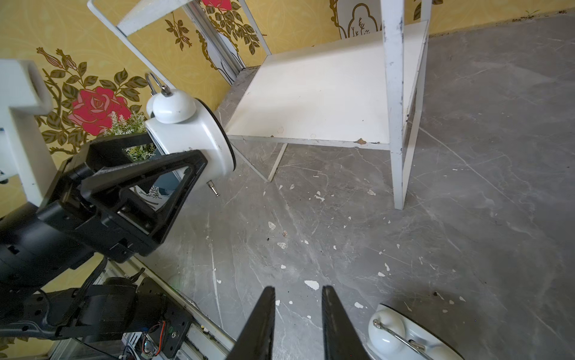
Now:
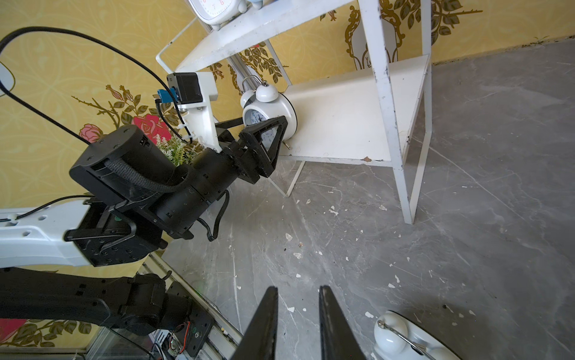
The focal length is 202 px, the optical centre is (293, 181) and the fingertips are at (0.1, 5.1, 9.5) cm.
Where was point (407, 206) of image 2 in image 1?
[400, 191]
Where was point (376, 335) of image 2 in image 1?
[370, 331]
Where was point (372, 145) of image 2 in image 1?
[366, 125]
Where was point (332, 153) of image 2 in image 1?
[321, 134]
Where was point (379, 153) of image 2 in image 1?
[374, 134]
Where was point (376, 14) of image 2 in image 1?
out of view
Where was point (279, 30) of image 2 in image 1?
out of view
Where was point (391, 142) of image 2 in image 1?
[392, 121]
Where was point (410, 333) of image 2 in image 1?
[407, 330]
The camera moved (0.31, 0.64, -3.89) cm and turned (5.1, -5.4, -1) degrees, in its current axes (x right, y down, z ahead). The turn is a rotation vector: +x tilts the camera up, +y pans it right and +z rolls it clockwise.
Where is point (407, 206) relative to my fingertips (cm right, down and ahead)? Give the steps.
In image 1: (400, 191)
Lens distortion: small
Without the rotation = (400, 191) rotated by (-5.1, 5.4, 1) degrees = (427, 212)
Parallax in x = 427 - 407 = 20 px
Pixels from centre = 427 - 293 = 134 px
Depth = (focal length * move right - pixels from centre * move ahead) / parallax = (202 * 0.31 - 134 * (-3.89)) / 20 = (62.62 - (-521.26)) / 20 = 583.88 / 20 = 29.2 cm
Right of the camera = (x - centre x) * depth / focal length = (407 - 293) * 29.2 / 202 = 16.5 cm
Down from the camera = (y - centre y) * depth / focal length = (206 - 181) * 29.2 / 202 = 3.6 cm
Offset = (right, down, depth) - fingertips = (16.5, 3.6, 29.2) - (0.1, 5.1, 9.5) = (16.4, -1.5, 19.7) cm
Between the fingers? no
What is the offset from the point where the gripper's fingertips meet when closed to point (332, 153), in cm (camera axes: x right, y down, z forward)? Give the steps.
In image 1: (321, 134)
Lens distortion: small
Without the rotation = (321, 134) rotated by (-5.1, 5.4, 1) degrees = (341, 153)
Parallax in x = 341 - 332 = 9 px, too small to triangulate
Depth ~ 29.8 cm
Right of the camera ~ 5.8 cm
Down from the camera ~ -3.8 cm
Offset = (right, down, depth) - fingertips = (5.8, -3.8, 29.8) - (0.1, 5.1, 9.5) = (5.7, -8.9, 20.3) cm
Between the fingers? no
